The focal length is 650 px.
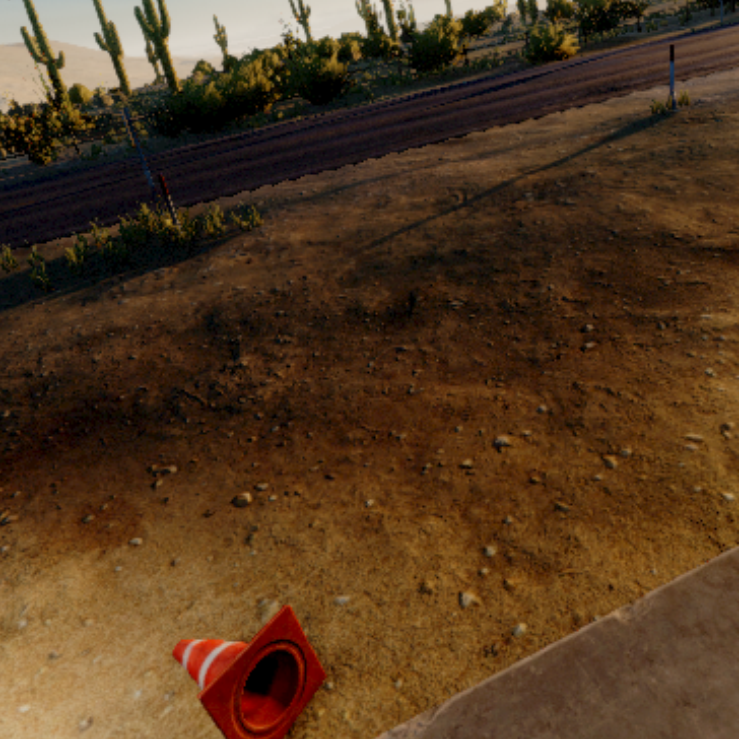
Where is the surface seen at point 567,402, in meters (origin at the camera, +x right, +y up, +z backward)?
(1.33, -0.21, -4.27)

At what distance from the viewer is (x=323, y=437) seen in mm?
4613

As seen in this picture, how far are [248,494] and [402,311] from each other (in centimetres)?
234

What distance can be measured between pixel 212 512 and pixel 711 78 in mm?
13154

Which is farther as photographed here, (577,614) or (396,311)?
(396,311)

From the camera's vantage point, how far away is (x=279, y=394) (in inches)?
204

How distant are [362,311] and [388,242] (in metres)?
1.67

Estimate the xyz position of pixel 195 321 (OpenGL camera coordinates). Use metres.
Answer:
(-1.64, 0.52, -6.68)

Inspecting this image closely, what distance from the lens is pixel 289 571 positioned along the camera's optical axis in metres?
3.64

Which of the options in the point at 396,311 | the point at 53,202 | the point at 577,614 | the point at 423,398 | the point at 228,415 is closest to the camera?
the point at 577,614

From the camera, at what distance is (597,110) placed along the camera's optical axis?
1139 cm

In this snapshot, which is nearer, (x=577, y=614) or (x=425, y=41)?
(x=577, y=614)

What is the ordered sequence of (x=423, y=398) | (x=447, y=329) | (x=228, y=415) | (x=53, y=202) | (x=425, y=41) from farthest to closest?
(x=425, y=41)
(x=53, y=202)
(x=447, y=329)
(x=228, y=415)
(x=423, y=398)

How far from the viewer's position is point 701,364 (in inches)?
168

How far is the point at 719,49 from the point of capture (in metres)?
14.9

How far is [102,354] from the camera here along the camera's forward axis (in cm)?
648

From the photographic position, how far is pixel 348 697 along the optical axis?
9.78 ft

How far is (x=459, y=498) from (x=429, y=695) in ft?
3.60

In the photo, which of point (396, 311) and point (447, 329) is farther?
point (396, 311)

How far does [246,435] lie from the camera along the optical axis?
4.83 m

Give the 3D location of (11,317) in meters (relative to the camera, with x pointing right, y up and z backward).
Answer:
(-3.93, 0.67, -8.01)

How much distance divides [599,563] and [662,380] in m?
1.58

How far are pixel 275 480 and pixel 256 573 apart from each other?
736 mm
